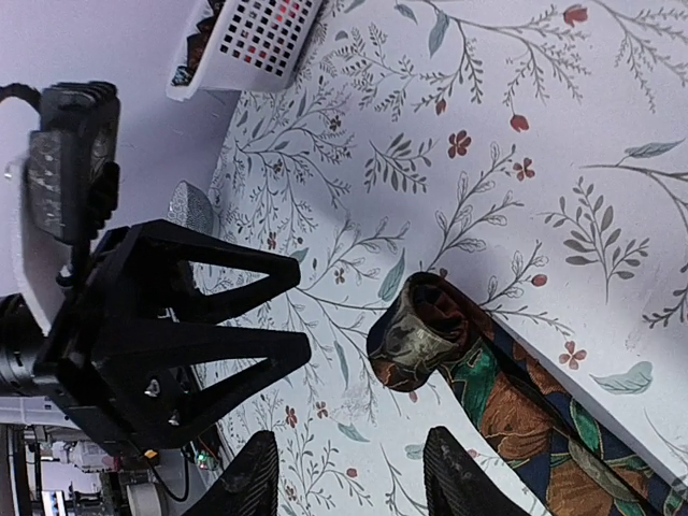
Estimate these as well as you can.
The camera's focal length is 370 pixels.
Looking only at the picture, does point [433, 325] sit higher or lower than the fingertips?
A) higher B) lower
A)
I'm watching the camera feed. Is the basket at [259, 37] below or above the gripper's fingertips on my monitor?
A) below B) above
B)
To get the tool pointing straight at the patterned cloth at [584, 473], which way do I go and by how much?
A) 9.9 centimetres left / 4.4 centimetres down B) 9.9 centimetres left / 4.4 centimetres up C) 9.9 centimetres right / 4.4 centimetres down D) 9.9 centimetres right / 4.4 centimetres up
C)
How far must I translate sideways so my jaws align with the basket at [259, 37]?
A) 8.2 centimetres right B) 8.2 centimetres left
B)
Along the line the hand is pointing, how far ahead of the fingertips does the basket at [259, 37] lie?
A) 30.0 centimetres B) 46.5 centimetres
A)
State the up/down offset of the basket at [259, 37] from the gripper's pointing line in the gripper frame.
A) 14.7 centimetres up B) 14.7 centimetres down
A)
